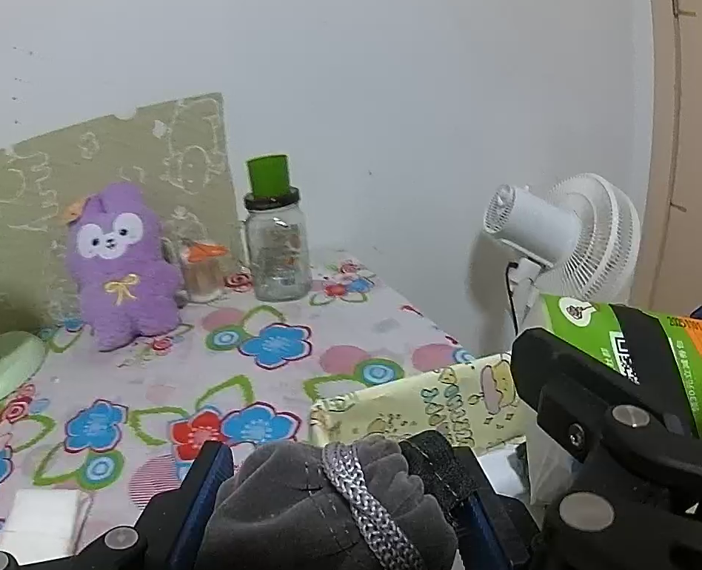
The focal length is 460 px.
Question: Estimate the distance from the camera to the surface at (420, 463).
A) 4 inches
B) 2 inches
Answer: A

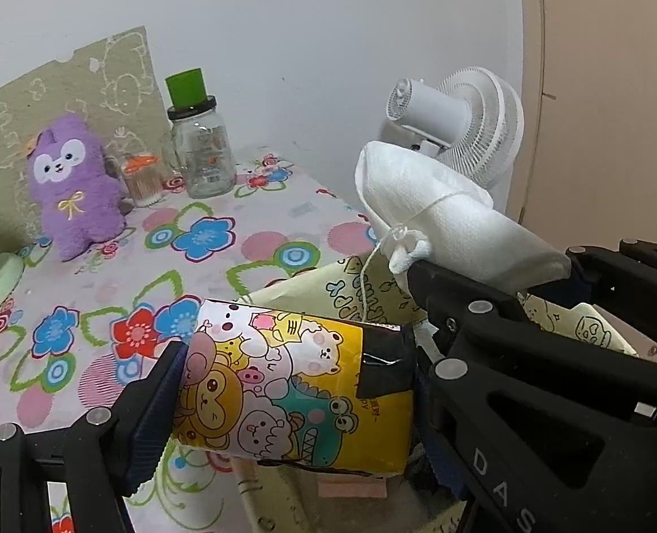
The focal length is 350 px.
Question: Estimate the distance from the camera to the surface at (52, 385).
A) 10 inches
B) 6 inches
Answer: A

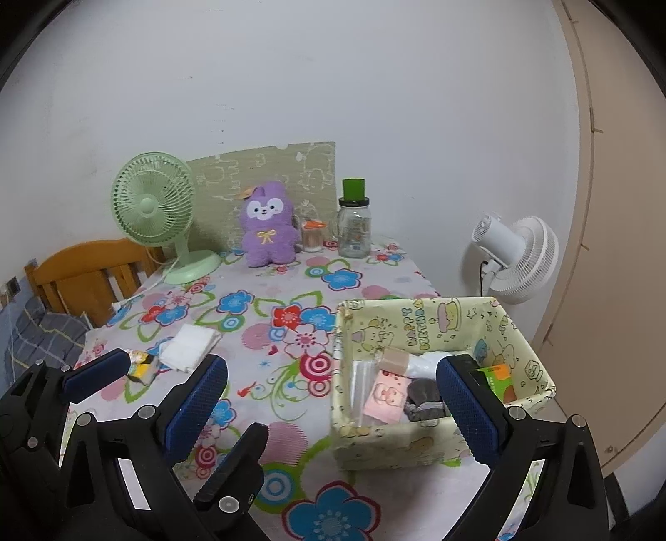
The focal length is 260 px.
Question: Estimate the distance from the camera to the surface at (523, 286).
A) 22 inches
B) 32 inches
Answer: A

